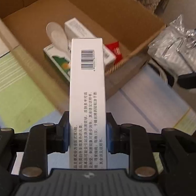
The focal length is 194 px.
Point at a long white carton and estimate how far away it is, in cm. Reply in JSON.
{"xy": [87, 86], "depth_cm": 14.3}
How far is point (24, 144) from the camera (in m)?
0.092
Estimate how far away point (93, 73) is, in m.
0.147
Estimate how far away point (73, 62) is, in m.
0.151
